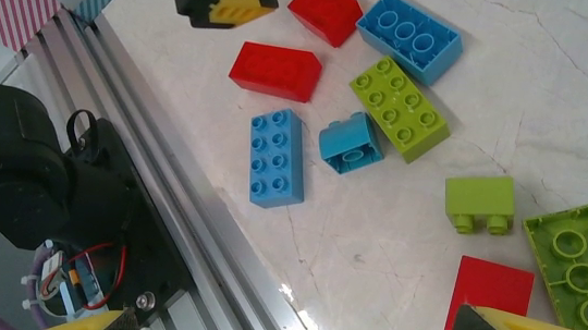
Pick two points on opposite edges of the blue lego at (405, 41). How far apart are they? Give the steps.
Physical span ≈ 3.4 cm
Edge pixels: (393, 58), (427, 14)
Span in the image = √((427 − 393)² + (58 − 14)²) = 56 px
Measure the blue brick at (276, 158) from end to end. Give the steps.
Physical span ≈ 6.6 cm
Edge pixels: (276, 111), (276, 206)
Span in the image = 206 − 111 = 95 px
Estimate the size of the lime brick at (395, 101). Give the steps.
Physical span ≈ 6.4 cm
Edge pixels: (370, 69), (430, 147)
Span in the image = √((430 − 370)² + (147 − 69)²) = 98 px
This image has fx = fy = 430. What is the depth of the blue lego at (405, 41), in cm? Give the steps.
Distance = focal length × physical span / span in the image = 430 × 3.4 / 56 = 26.1 cm
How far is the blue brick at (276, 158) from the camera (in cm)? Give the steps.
Distance = focal length × physical span / span in the image = 430 × 6.6 / 95 = 29.9 cm
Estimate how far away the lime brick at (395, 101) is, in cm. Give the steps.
Distance = focal length × physical span / span in the image = 430 × 6.4 / 98 = 28.1 cm
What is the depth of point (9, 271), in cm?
40.2
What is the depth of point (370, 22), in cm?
29.1
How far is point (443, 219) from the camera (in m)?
0.247
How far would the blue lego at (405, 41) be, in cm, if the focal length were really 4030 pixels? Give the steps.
Distance = focal length × physical span / span in the image = 4030 × 3.4 / 56 = 244.7 cm
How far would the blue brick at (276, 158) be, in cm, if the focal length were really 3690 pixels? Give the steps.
Distance = focal length × physical span / span in the image = 3690 × 6.6 / 95 = 256.4 cm
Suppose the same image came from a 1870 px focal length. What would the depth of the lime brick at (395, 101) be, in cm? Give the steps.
Distance = focal length × physical span / span in the image = 1870 × 6.4 / 98 = 122.1 cm
